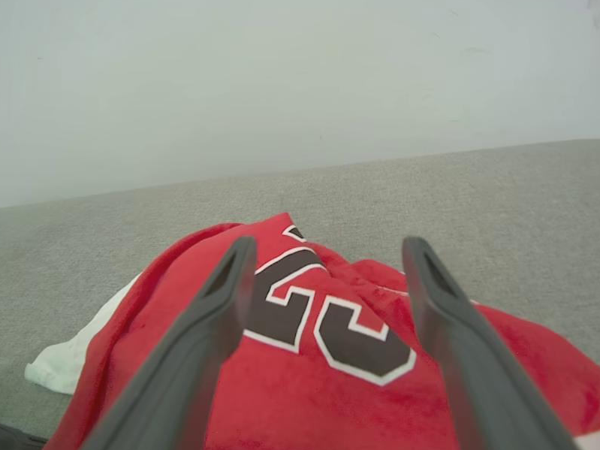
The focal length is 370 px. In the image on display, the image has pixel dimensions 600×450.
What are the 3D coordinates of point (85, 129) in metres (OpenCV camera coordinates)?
(-0.367, -0.164, 0.646)

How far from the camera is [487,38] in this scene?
480 millimetres

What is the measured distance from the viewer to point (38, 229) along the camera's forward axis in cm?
43.3

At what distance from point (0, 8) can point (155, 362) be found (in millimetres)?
718

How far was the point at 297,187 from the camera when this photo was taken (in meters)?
0.394

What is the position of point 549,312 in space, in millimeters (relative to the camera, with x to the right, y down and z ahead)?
(150, 52, 209)

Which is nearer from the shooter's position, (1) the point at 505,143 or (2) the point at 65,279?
(2) the point at 65,279

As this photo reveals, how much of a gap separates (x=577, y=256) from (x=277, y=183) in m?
0.289

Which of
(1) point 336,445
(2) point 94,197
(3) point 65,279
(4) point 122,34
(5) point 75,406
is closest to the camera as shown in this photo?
(1) point 336,445

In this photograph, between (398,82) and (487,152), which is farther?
(398,82)

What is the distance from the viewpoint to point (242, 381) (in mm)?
159

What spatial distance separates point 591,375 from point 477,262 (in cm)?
11.0

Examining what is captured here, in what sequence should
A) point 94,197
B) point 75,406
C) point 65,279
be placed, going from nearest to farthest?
point 75,406 → point 65,279 → point 94,197

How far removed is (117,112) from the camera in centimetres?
61.9

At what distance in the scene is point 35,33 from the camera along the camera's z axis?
0.559m

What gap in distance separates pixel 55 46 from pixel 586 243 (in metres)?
0.718

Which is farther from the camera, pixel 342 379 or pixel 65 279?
pixel 65 279

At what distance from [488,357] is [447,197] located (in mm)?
277

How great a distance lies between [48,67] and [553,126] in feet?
2.599

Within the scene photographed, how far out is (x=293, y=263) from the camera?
185 mm

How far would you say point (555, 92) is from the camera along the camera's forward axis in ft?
1.660

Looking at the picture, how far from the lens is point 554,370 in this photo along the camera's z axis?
0.149 metres

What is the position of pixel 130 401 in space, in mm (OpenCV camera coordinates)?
(-29, 30, 63)
